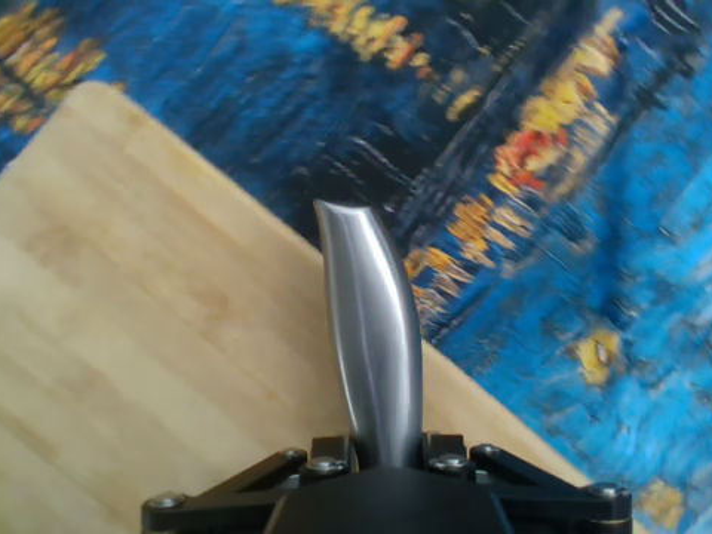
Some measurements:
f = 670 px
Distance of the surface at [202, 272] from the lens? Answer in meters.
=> 0.29
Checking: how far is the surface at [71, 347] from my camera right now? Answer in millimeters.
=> 294
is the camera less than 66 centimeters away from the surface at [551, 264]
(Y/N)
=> Y
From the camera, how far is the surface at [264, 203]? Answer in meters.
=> 0.30
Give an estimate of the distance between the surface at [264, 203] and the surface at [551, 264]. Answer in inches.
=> 5
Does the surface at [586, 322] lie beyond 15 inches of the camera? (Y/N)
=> N
